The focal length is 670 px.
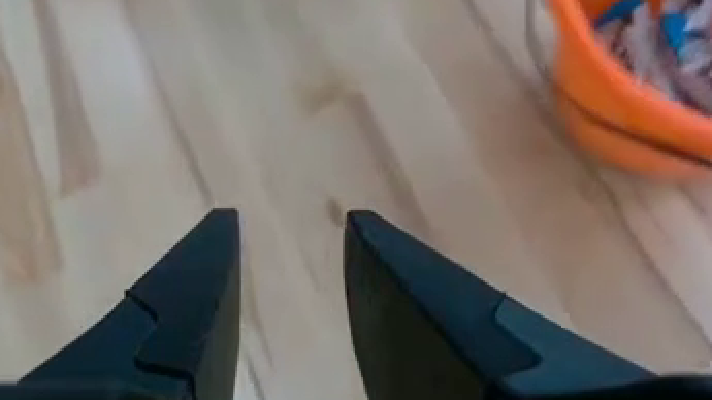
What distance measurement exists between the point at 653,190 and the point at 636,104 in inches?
5.41

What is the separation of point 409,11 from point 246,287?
0.698 ft

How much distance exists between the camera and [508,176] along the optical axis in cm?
42.1

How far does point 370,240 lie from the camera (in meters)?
0.096

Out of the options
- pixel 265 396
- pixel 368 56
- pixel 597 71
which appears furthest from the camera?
pixel 368 56

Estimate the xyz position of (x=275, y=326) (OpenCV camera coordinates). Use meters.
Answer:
(-0.049, 0.074, 0.401)

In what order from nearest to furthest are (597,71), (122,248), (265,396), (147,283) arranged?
(147,283) → (597,71) → (265,396) → (122,248)

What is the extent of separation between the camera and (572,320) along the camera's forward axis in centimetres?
39.8

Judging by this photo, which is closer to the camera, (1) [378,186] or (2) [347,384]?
(2) [347,384]

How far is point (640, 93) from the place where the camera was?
29.0 centimetres

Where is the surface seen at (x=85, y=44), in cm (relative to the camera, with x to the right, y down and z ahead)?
(-19.7, -11.3, 45.9)

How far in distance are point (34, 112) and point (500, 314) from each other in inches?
17.64

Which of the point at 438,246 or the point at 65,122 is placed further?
the point at 65,122

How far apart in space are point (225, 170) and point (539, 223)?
0.628ft

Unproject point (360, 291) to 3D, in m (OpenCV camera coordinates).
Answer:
(0.000, 0.013, 0.099)

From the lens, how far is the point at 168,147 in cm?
43.4

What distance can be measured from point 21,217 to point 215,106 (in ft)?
0.495

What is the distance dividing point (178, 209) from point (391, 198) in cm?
13.4

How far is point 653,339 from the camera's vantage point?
15.52 inches

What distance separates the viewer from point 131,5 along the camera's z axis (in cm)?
46.7

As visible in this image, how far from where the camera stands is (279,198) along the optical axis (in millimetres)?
422

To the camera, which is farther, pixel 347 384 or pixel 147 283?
pixel 347 384

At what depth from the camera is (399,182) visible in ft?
1.385
